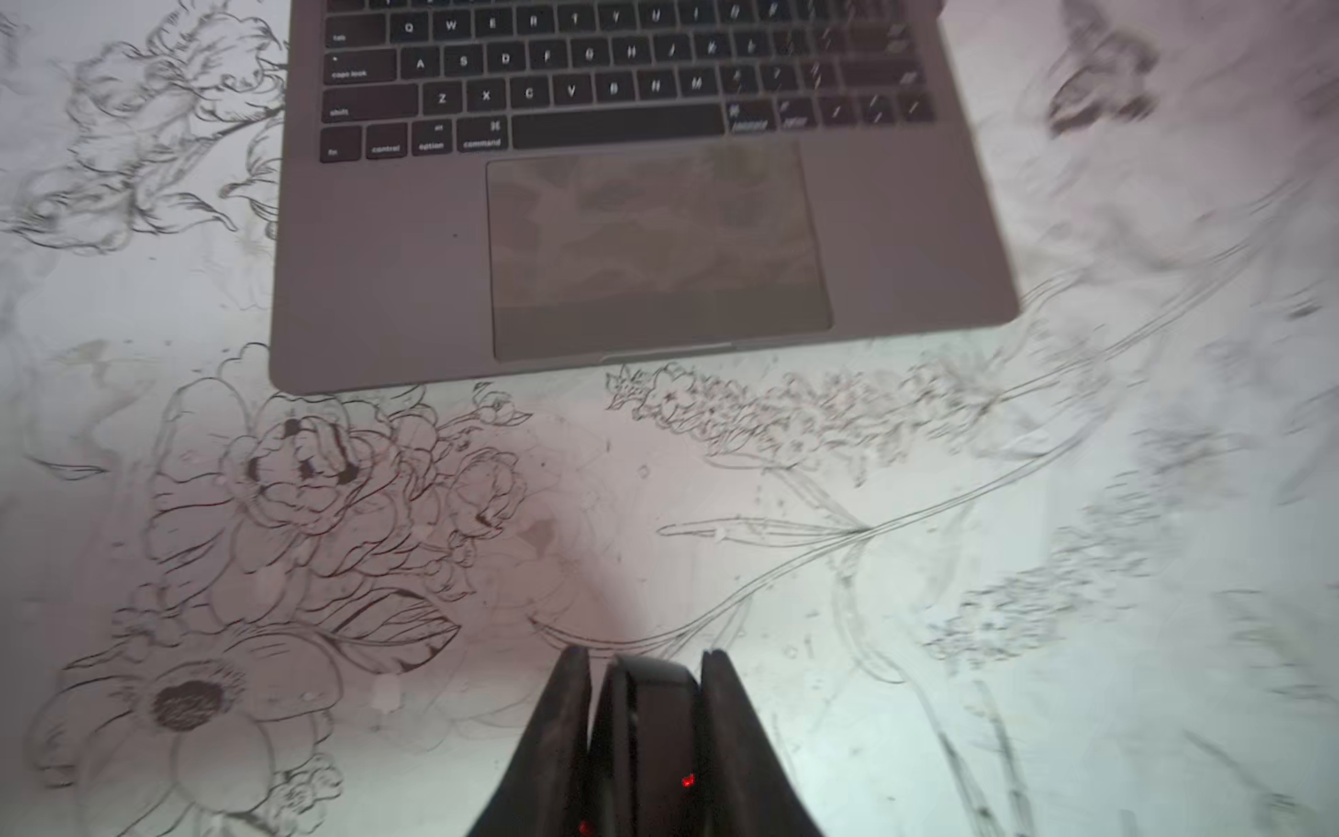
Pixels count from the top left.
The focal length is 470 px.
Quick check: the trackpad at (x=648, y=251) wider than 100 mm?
no
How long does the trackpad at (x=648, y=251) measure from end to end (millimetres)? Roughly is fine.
approximately 136 mm
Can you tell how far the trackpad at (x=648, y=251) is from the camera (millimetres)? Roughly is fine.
approximately 196 mm
